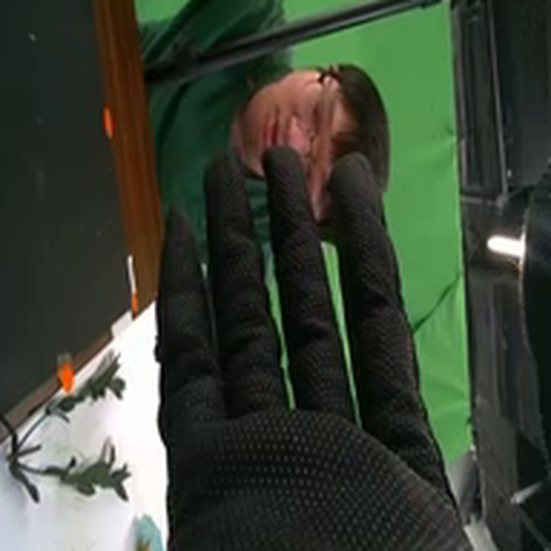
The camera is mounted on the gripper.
Estimate depth: the point at (x=35, y=331). Measure in inches. Number only.
Answer:
8.5
Not the pixel distance, the real one: how far is the point at (x=451, y=383) from the point at (x=35, y=331)? Measure in inches. Number only.
Answer:
51.1
Tell me: the point at (x=431, y=342) or the point at (x=12, y=84), which is nearer the camera?
Answer:
point at (x=12, y=84)
Depth to the point at (x=33, y=228), please. Measure in inches. Number only.
Answer:
8.8
Need the farther of the point at (x=451, y=383) and the point at (x=480, y=532) from the camera.
Answer:
point at (x=480, y=532)
